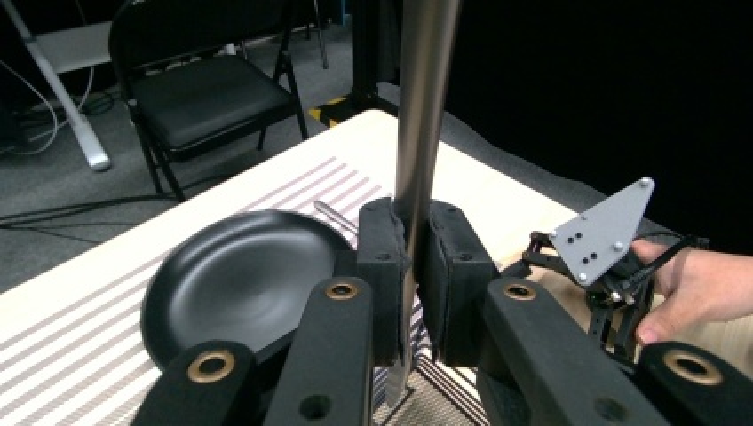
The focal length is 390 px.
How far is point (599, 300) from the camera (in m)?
0.32
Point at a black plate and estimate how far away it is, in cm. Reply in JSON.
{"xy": [237, 279], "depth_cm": 40.4}
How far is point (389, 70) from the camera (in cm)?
159.4
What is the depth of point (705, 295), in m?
0.28
